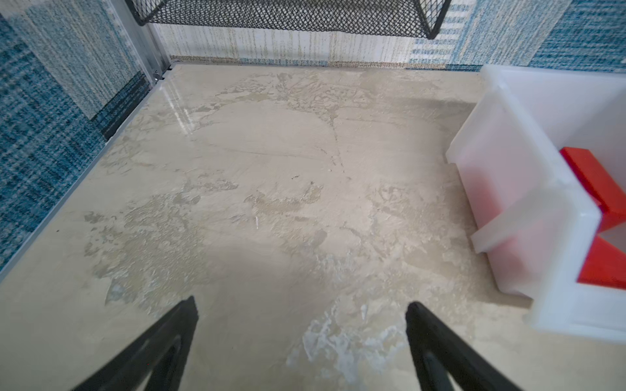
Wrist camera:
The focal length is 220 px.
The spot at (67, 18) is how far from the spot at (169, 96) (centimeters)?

12.0 cm

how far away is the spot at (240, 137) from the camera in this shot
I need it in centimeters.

25.7 cm

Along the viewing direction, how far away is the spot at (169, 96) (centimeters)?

31.5 cm

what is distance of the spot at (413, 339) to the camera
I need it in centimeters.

9.0 cm

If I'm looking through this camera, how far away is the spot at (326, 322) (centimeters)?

15.0 cm

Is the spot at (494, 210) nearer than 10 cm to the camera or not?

no

